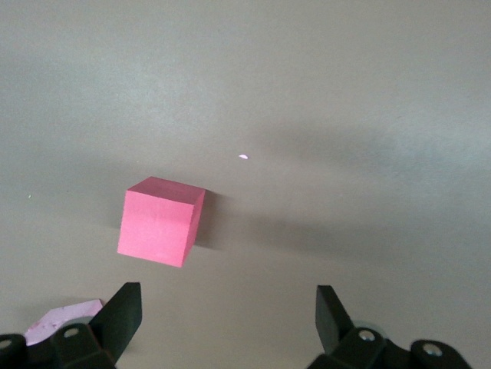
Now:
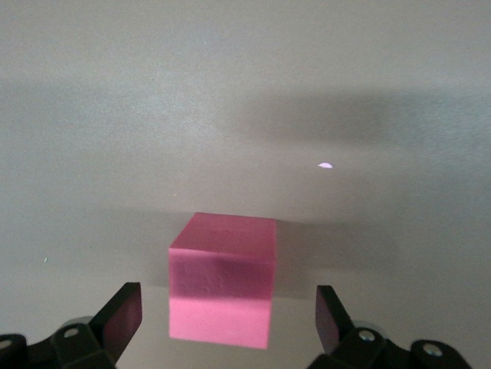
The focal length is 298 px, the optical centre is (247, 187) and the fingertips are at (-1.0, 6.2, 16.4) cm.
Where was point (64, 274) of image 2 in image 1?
[42, 209]
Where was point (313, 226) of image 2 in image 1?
[229, 198]
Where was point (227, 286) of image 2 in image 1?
[162, 221]
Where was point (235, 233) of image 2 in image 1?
[174, 191]
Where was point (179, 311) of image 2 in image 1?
[127, 235]
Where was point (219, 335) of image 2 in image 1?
[151, 255]
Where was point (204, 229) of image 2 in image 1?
[153, 185]
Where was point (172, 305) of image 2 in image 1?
[122, 230]
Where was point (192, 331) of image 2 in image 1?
[133, 250]
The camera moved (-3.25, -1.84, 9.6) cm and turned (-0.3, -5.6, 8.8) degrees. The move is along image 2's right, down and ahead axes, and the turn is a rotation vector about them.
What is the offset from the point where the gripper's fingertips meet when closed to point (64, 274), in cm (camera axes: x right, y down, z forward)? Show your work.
Match in image 1: (42, 209)
Lens distortion: small
Corrected for the turn = (42, 209) rotated by (0.3, 5.6, -8.8) degrees = (88, 233)
Parallax in y = 233 - 274 = -41 px
Pixels from centre = 233 - 187 = 46 px
Depth = (focal length * move down - pixels from centre * move ahead) / parallax = (298 * (-1.84) - 46 * 9.6) / (-41) = (-548.32 - 441.6) / (-41) = -989.92 / (-41) = 24.1 cm
Right of the camera: about -15.0 cm
Down from the camera: about 7.0 cm
From the fingertips = (right, down, depth) - fingertips = (-15.0, 7.0, 24.1) - (-1.0, 6.2, 16.4) = (-14.0, 0.8, 7.7) cm
Between the fingers? no
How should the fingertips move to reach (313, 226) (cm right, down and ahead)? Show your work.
Match in image 1: (229, 198)
Lens distortion: small
Corrected for the turn = (229, 198) rotated by (0.3, 5.6, -8.8) degrees = (260, 197)
Parallax in x = 260 - 313 = -53 px
Pixels from centre = 260 - 247 = 13 px
Depth = (focal length * move right - pixels from centre * move ahead) / parallax = (298 * (-3.25) - 13 * 9.6) / (-53) = (-968.5 - 124.8) / (-53) = -1093.3 / (-53) = 20.6 cm
Right of the camera = (x - centre x) * depth / focal length = (313 - 247) * 20.6 / 298 = 4.6 cm
Down from the camera = (y - centre y) * depth / focal length = (226 - 187) * 20.6 / 298 = 2.7 cm
From the fingertips = (right, down, depth) - fingertips = (4.6, 2.7, 20.6) - (-1.0, 6.2, 16.4) = (5.6, -3.5, 4.2) cm
Between the fingers? no
